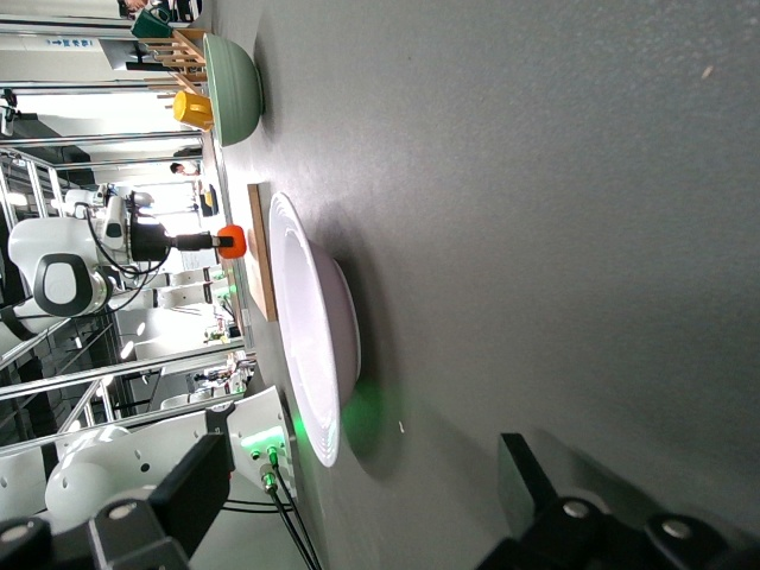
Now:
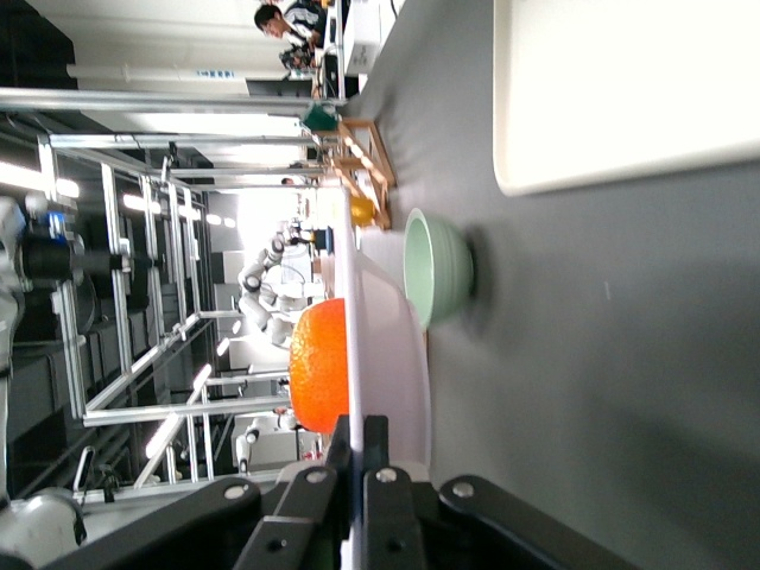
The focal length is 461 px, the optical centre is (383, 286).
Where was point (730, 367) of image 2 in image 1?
out of view
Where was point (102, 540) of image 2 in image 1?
on the gripper
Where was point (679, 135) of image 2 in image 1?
out of view
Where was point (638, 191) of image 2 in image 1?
out of view
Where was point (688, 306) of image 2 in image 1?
out of view
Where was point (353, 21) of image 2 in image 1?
out of view
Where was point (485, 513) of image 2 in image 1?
on the gripper
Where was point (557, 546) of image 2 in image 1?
on the gripper
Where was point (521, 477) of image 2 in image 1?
hidden
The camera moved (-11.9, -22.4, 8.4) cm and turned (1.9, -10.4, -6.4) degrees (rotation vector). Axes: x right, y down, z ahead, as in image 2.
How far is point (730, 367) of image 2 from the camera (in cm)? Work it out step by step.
Same point in image 1: out of view, so can't triangulate
Depth by eye ~ 20.3 cm
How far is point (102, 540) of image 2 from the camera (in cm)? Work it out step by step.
Same point in image 1: it moves with the camera, so can't triangulate
Depth by eye ~ 9.5 cm
